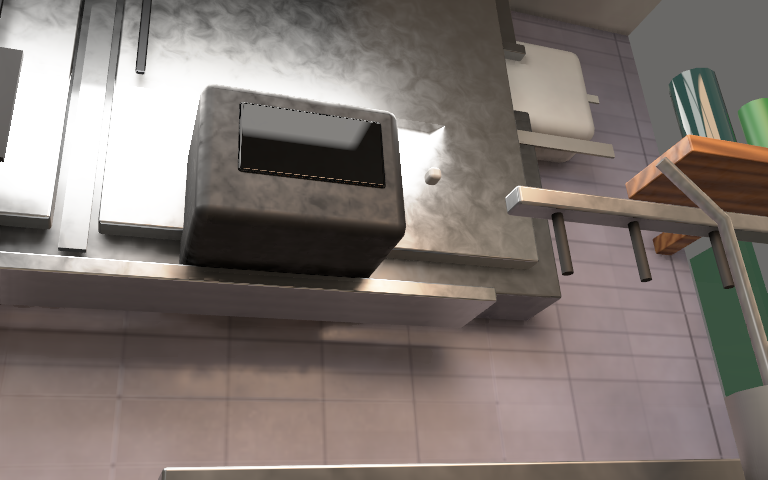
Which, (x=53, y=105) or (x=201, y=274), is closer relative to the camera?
(x=201, y=274)

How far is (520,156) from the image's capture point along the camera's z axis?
2.183 meters

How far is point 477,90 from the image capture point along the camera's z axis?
2239mm

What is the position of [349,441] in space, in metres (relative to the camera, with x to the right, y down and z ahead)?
(-0.091, 0.533, 1.905)

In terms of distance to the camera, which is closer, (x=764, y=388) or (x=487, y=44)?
(x=764, y=388)

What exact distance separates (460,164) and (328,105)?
1.875ft

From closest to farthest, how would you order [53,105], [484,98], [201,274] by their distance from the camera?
[201,274] < [53,105] < [484,98]

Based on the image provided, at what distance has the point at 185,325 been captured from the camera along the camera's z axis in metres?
1.889

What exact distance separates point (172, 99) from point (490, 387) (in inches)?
47.17

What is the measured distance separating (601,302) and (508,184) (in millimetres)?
579

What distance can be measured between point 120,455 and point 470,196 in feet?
3.714

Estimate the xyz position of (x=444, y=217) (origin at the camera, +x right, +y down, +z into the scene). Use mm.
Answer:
(167, -62, 1991)

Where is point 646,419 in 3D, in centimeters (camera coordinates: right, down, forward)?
(82.1, 56.1, 225.1)

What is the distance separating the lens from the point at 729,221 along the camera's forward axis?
0.824 meters

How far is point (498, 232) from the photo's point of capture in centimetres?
203.2

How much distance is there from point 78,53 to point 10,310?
0.685 meters

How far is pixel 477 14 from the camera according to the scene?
2.386m

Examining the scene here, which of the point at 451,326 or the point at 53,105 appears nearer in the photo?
the point at 53,105

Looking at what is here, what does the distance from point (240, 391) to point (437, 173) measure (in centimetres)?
78.3

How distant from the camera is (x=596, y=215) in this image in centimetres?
102.8

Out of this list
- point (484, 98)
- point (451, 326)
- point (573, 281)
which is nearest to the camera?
point (451, 326)

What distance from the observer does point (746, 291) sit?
0.787m

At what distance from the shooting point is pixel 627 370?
230.6 centimetres
